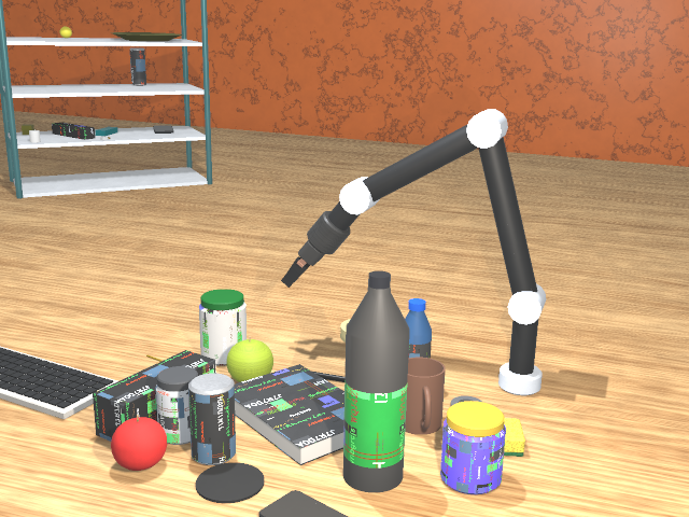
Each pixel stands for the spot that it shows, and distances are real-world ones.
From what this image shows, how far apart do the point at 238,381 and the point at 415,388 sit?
0.349 metres

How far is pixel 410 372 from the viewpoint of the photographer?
1329 millimetres

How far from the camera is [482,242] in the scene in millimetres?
2339

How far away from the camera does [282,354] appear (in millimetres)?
1572

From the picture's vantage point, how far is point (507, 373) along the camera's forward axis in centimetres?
142.5

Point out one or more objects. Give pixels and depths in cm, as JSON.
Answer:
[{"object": "bottle", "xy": [376, 390], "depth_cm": 108.3}, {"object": "jar", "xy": [221, 323], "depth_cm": 149.0}, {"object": "keyboard", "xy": [19, 378], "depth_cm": 142.5}]

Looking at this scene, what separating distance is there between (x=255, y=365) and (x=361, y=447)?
0.354 m

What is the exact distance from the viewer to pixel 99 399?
4.090 ft

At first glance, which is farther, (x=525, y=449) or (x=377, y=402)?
(x=525, y=449)

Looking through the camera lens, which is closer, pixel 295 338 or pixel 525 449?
pixel 525 449

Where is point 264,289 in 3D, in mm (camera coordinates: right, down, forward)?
(-191, 74, 1928)

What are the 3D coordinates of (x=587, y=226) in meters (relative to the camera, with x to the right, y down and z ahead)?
(0.779, -0.102, 2.538)

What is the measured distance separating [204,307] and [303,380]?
0.809 feet

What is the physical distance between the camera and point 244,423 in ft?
4.313

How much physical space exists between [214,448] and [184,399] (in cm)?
9.3

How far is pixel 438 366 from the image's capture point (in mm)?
1310

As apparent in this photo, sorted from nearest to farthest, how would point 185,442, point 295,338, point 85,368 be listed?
point 185,442 → point 85,368 → point 295,338

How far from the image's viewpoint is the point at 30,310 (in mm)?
1774
